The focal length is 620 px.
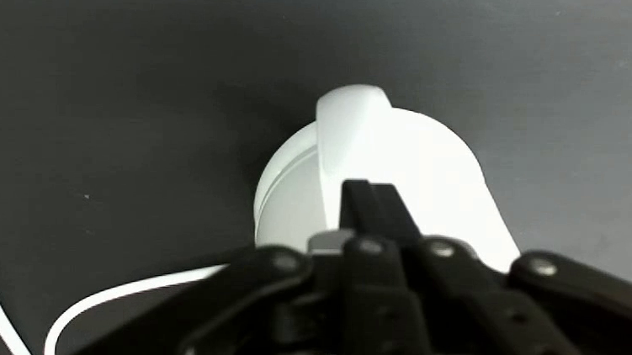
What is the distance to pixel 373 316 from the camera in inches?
3.90

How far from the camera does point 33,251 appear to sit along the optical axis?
1.274ft

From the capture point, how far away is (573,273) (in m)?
0.124

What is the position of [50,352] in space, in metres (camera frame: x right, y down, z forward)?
(-0.190, 0.125, 0.431)

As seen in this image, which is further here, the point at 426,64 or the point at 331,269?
the point at 426,64

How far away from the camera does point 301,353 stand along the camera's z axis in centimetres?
12.6

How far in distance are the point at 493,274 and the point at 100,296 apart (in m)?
0.338

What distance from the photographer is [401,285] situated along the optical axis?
4.41 inches

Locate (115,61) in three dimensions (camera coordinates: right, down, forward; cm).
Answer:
(-11.0, -6.4, 32.9)

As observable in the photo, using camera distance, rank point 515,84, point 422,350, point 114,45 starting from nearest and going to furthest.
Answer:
1. point 422,350
2. point 114,45
3. point 515,84

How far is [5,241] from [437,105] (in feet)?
0.923

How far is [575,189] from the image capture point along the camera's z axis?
38.2cm

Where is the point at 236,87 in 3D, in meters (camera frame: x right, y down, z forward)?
(-0.045, -0.050, 0.340)

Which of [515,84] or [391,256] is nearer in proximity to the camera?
[391,256]

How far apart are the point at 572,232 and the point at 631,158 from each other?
0.185 feet

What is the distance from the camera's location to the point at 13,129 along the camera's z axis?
34.6 cm

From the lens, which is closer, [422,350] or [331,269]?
[422,350]

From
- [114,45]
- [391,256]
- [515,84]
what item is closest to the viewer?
[391,256]

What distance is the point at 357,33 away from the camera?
328 mm

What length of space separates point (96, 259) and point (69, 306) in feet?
0.155

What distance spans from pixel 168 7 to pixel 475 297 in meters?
0.257

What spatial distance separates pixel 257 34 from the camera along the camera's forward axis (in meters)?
0.326

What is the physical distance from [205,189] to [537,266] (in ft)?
0.884
